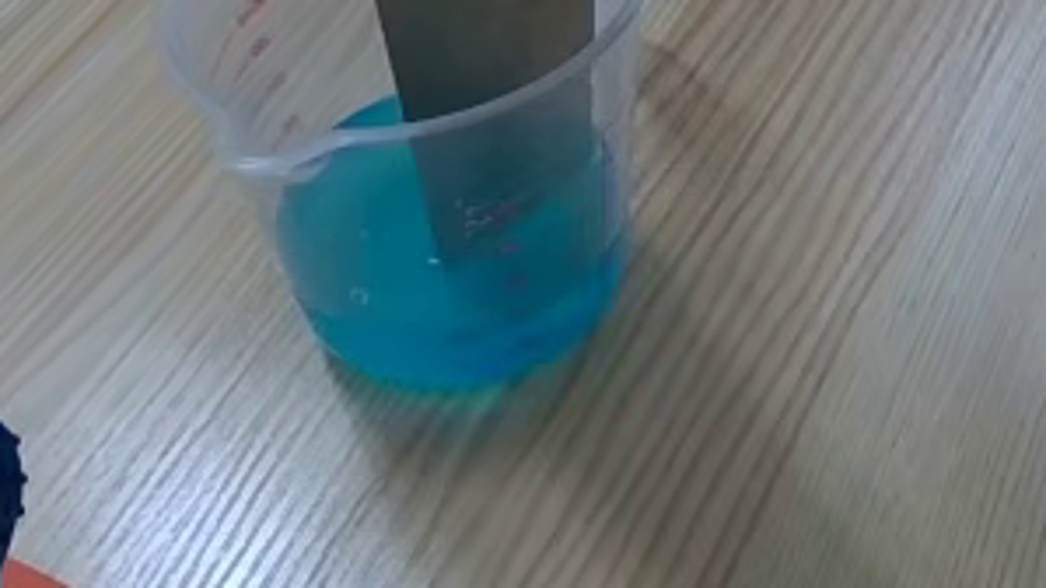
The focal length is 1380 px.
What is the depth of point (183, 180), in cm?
35.8
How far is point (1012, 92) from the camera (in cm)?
33.0
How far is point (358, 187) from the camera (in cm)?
24.3
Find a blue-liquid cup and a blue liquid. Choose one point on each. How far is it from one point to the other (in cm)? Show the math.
Blue-liquid cup: at (271, 29), depth ≈ 29.0 cm
Blue liquid: at (418, 320), depth ≈ 27.5 cm
Offset in the image plane ≈ 7.0 cm
Depth offset = 29.0 − 27.5 = 1.5 cm
Distance = √(offset in the image plane² + depth offset²) = √(7.0² + 1.5²) = 7.2 cm
